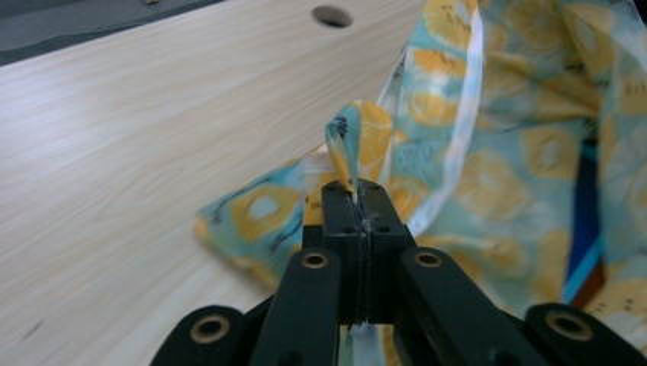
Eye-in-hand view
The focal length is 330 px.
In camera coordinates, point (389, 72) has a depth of 345 millimeters.
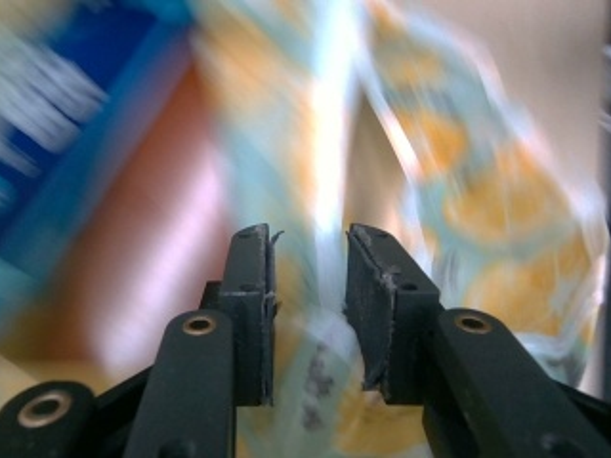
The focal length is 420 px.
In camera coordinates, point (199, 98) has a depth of 171 millimeters.
